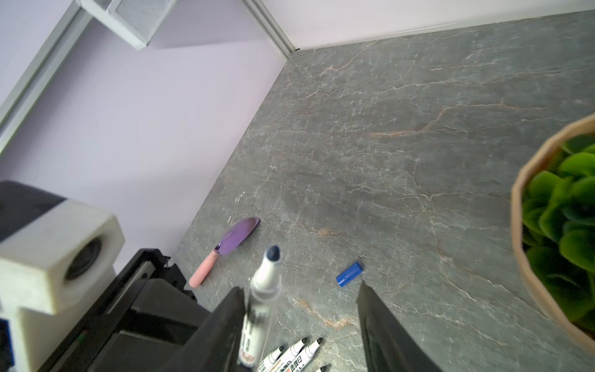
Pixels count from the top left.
Camera-relative depth: does the blue cap near x=345, y=276 move closer or farther to get to the tan plant pot near x=542, y=157?
closer
In the photo, is the tan plant pot near x=542, y=157 further right or further left than the blue cap near x=345, y=276?
right
In the image, to move the blue cap near x=345, y=276 to the tan plant pot near x=542, y=157, is the direction down or up?
up
